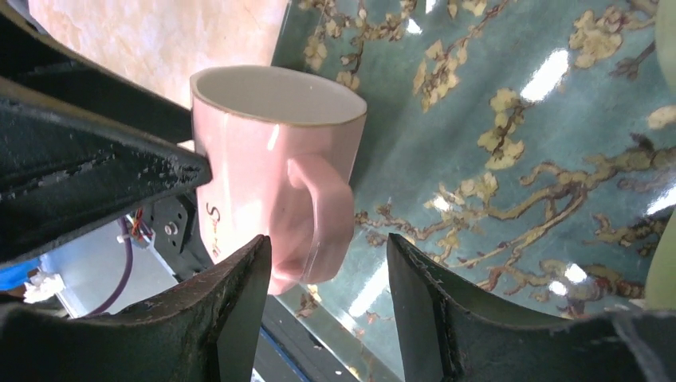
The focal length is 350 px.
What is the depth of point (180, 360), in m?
0.061
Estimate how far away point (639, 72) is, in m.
0.120
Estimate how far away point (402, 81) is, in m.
0.171
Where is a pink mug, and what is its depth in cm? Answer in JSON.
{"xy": [277, 118], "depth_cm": 13.3}
